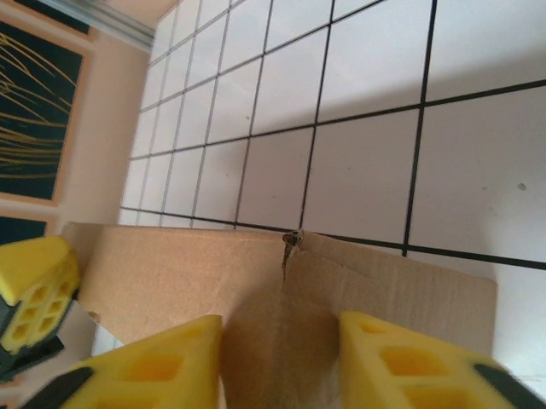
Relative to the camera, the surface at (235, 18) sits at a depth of 45.6 cm.
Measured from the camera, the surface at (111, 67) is 72.4 cm away.
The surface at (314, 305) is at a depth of 8.9 cm.
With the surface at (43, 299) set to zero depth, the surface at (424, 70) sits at 5.2 cm.
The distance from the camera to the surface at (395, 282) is 11.5 cm.
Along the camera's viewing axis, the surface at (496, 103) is 20.0 cm out.
